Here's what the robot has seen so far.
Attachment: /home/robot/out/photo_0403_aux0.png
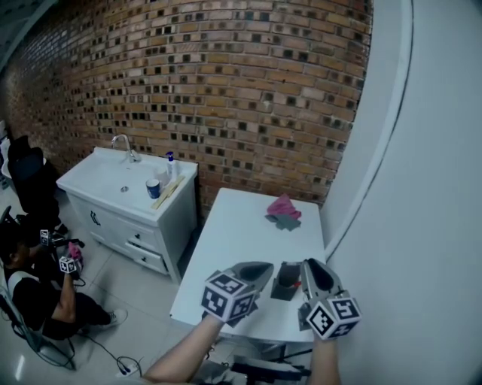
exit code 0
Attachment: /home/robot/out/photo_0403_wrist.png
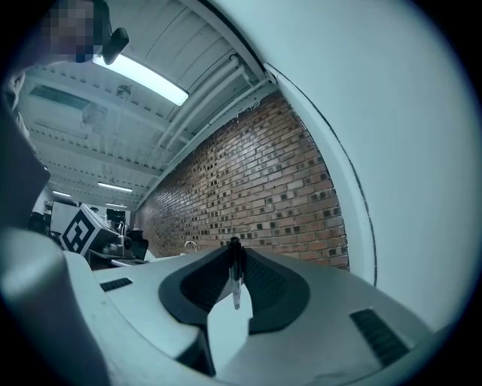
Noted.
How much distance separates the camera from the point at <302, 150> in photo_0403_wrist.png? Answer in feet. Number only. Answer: 2.6
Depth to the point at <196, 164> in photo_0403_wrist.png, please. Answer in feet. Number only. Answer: 5.5
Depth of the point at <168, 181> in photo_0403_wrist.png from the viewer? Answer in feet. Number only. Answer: 7.7
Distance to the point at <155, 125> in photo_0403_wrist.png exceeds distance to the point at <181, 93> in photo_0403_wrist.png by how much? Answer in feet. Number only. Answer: 1.6
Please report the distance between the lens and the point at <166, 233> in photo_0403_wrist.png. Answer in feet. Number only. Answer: 6.3
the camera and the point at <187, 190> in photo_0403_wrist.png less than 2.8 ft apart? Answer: no
